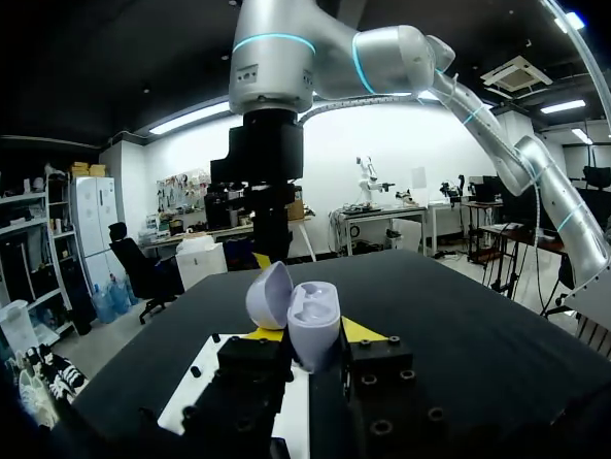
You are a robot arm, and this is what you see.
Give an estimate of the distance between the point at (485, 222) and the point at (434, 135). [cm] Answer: 158.2 cm
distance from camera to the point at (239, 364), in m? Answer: 0.070 m
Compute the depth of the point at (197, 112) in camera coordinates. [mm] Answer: 2514 mm
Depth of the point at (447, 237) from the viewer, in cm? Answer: 300.6 cm
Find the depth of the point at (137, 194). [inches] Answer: 112.7 in
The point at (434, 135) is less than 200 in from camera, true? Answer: yep
